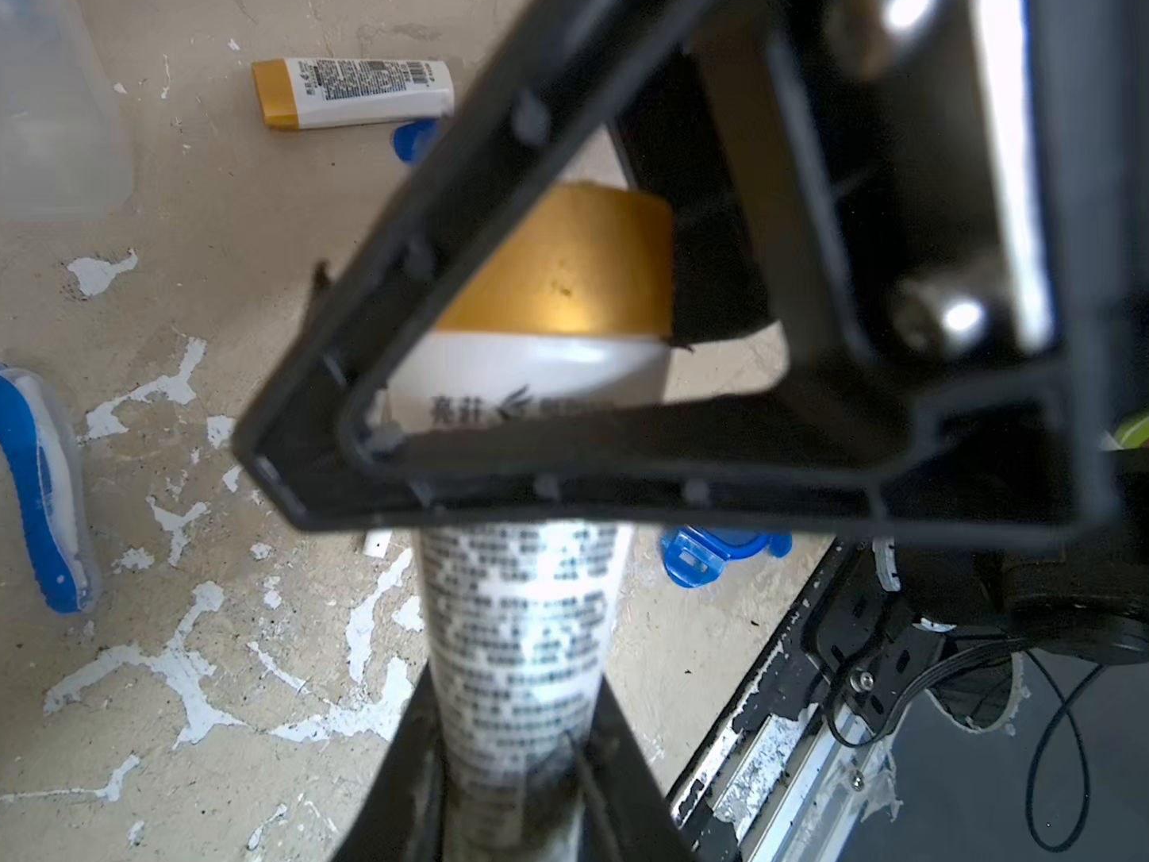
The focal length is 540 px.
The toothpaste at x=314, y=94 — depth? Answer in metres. 0.314
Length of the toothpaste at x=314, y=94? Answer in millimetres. 117
